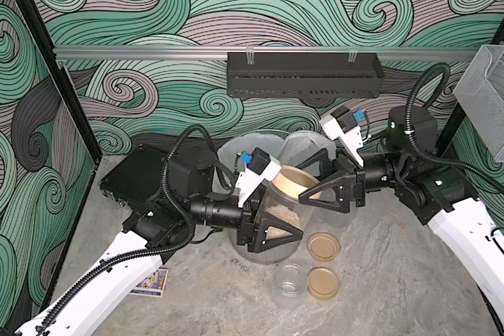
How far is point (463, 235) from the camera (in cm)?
47.0
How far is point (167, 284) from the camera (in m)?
0.928
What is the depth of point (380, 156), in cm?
57.0
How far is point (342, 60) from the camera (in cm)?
96.4
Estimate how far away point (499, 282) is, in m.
0.440
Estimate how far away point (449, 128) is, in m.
1.159
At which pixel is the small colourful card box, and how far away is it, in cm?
(154, 286), 91.1 cm
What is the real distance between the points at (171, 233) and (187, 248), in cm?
52.5
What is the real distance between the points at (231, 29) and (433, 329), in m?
0.914
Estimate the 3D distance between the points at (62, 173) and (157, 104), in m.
0.354
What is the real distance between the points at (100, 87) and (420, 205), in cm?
95.7
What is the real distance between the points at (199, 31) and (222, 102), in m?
0.238
